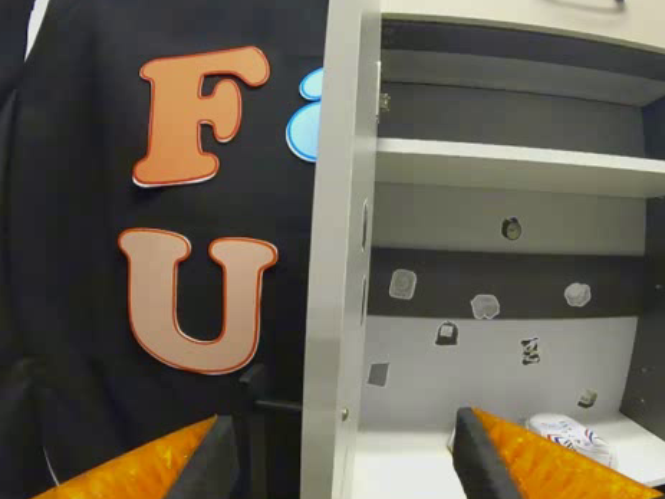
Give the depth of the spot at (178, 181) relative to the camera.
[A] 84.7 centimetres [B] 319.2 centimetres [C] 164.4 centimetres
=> A
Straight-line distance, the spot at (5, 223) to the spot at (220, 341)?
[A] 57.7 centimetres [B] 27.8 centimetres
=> A
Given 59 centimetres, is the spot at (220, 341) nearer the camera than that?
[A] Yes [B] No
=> B
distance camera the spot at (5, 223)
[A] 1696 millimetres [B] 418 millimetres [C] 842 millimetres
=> C
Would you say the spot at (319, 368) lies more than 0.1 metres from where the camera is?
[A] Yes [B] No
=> A
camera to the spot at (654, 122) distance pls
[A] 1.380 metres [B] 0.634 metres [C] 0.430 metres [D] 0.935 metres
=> B
